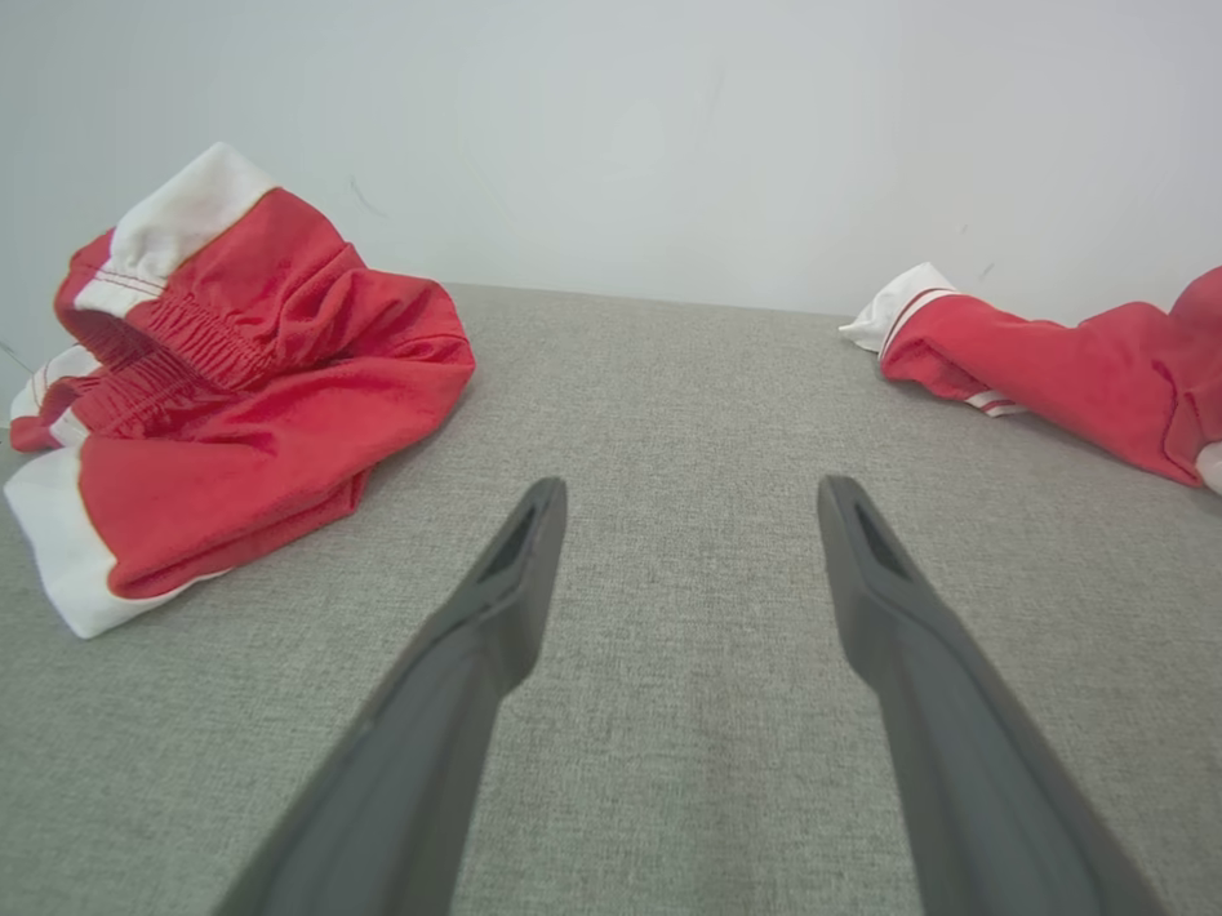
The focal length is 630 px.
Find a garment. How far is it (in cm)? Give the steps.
Position in the image: (267, 363)
Endpoints: (24, 529), (364, 265)
Size in pixels = sqrt((364 - 24)^2 + (529 - 265)^2) = 430 px
Actual size: about 15.2 cm
Depth = focal length * actual size / size in pixels = 630 * 15.2 / 430 = 22.3 cm
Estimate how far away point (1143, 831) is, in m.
0.166
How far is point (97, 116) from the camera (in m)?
0.538
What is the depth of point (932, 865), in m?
0.063
